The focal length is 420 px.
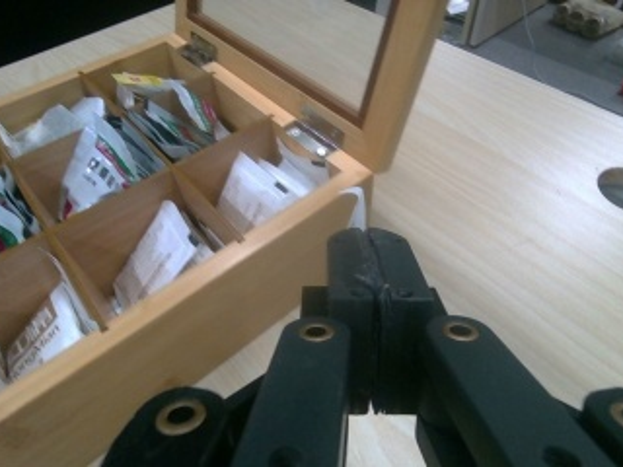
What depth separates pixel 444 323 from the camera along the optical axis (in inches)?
2.89

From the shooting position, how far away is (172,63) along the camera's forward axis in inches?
13.50

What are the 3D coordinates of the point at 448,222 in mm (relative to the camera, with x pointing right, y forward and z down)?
(99, 301, -8)

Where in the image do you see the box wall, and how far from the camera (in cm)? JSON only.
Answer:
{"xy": [207, 314], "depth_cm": 20.6}

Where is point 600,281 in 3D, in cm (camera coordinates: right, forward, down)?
(18.6, 26.4, 3.1)

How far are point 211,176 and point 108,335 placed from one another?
11.4cm

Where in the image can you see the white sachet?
[357, 207]

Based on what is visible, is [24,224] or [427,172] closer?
[24,224]

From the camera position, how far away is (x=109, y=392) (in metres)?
0.191

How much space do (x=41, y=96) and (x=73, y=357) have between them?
21.6cm

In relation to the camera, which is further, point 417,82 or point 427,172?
point 427,172

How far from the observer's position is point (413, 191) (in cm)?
32.1

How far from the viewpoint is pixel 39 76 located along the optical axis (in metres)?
0.452

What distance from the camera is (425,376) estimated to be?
0.076m

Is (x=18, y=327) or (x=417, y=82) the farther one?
(x=18, y=327)

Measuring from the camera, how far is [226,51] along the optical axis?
0.299 metres

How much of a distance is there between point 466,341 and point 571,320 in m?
0.226

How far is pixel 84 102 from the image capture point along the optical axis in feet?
0.979

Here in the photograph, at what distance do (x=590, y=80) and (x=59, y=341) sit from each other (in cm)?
179.3
